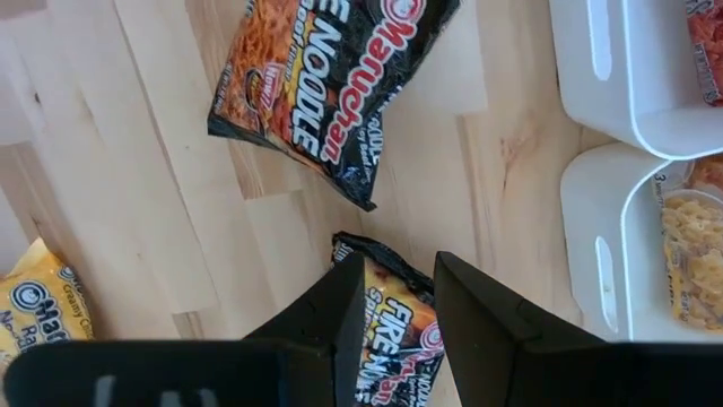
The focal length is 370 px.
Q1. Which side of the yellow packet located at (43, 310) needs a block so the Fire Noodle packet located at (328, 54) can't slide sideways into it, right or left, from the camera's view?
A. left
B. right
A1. B. right

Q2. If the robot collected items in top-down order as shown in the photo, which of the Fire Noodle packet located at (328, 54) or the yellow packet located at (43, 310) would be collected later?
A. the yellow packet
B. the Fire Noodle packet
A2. A. the yellow packet

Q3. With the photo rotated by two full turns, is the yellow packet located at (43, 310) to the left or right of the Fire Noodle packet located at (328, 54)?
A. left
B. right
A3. A. left

